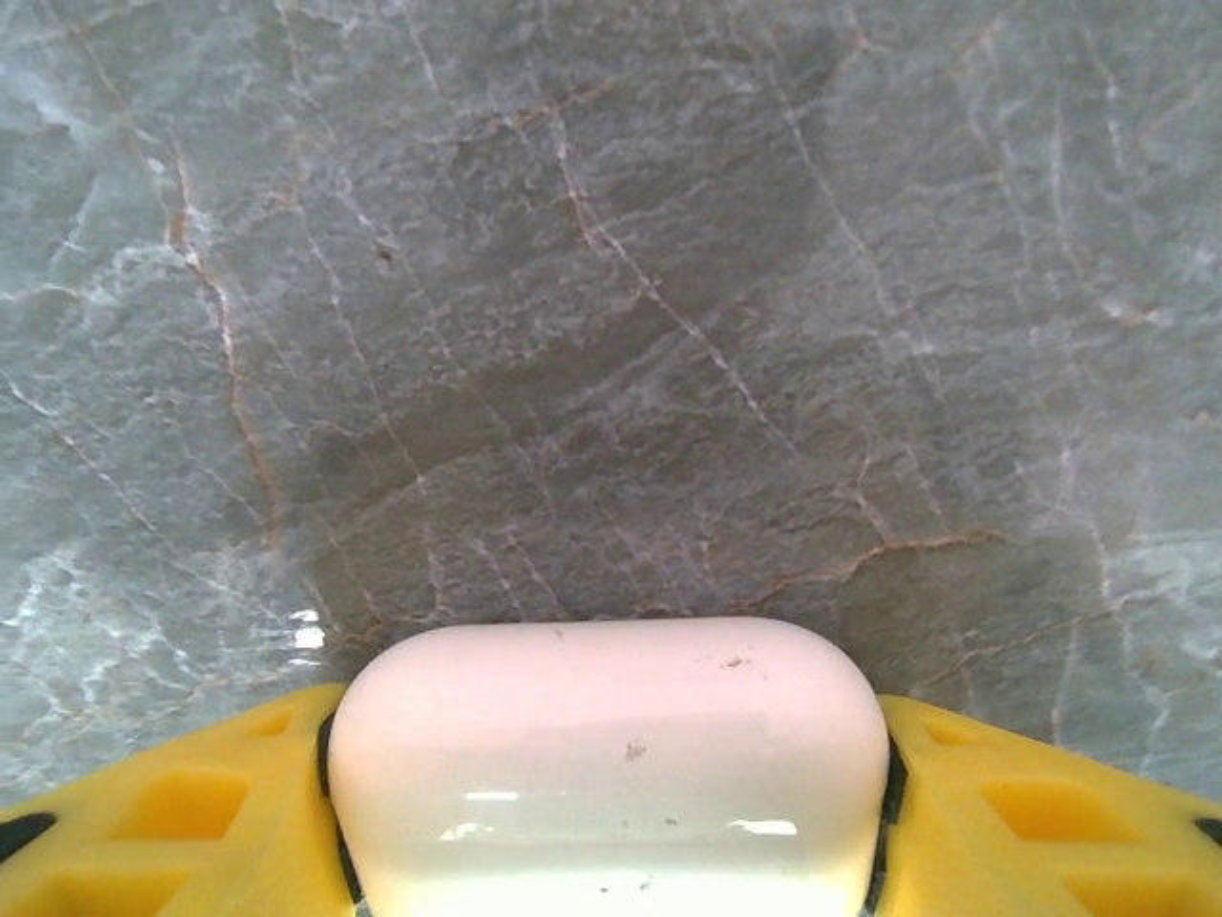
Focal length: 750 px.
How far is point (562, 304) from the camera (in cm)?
7.4
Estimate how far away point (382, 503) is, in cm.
8.4
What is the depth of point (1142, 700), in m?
0.090
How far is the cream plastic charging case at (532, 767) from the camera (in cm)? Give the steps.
Physical span ≈ 5.4 cm
Endpoints: (329, 767), (884, 767)
Span in pixels = 884 - 329 = 555 px
Distance = focal length × physical span / span in pixels = 750 × 5.4 / 555 = 7.3 cm
